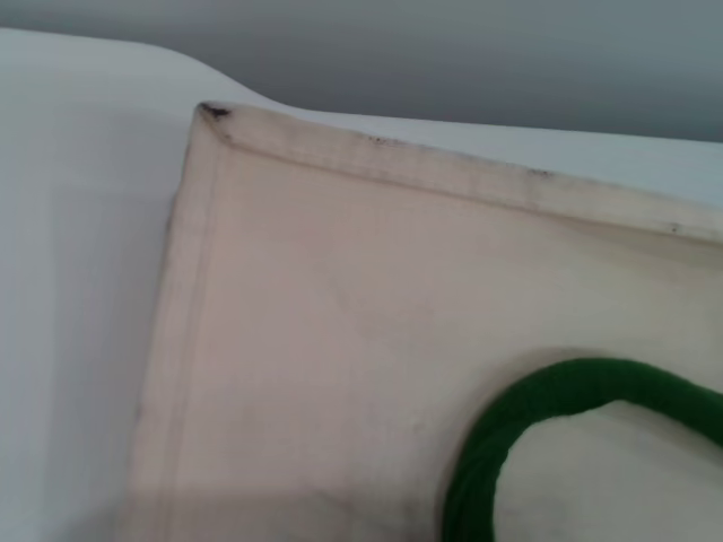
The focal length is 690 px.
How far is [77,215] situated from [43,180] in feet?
0.057

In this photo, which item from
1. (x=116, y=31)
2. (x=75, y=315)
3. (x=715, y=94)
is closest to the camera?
(x=75, y=315)

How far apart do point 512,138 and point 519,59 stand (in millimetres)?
45

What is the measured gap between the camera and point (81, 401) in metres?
0.215

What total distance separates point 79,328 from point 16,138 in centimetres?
7.6

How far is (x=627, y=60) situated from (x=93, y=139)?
265mm

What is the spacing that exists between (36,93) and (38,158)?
2.9 centimetres

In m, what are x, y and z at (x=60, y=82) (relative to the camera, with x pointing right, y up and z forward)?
(-0.111, 0.072, 0.262)

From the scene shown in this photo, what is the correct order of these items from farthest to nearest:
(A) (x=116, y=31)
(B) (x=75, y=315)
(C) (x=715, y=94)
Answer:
(C) (x=715, y=94), (A) (x=116, y=31), (B) (x=75, y=315)

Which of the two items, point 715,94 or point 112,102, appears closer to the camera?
point 112,102

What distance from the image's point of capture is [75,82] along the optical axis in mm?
265

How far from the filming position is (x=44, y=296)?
0.226m

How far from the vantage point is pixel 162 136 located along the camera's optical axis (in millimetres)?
268

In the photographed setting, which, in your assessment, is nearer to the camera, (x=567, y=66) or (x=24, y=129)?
(x=24, y=129)

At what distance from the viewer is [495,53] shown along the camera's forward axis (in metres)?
0.342

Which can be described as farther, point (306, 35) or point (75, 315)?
point (306, 35)

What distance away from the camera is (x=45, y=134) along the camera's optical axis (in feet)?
0.824

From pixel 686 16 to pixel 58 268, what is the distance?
30.1 cm

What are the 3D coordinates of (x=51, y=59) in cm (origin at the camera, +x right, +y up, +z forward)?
(-11.6, 8.2, 26.6)

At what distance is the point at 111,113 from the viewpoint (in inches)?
10.40

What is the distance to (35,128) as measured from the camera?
0.824 ft

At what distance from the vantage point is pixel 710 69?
1.209 feet

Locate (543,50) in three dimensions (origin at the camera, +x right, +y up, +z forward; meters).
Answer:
(0.094, 0.112, 0.345)
